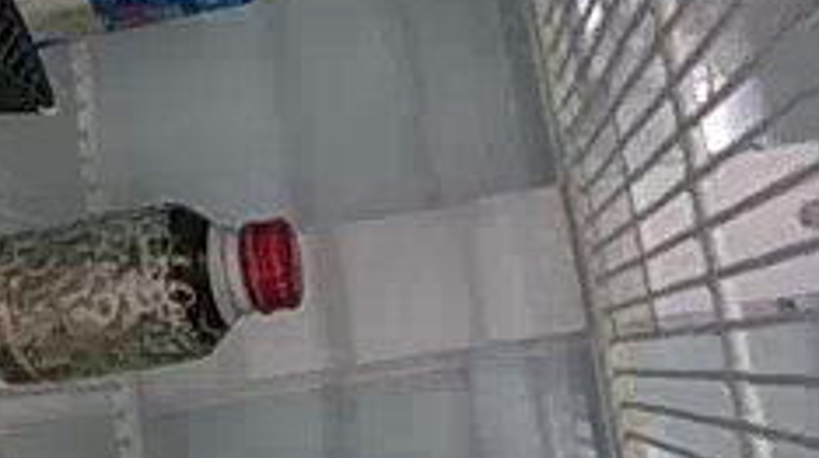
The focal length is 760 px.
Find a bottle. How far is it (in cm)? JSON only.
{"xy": [99, 298], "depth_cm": 28.7}
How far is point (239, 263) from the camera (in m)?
0.296
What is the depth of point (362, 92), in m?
0.467
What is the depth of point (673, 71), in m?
0.263
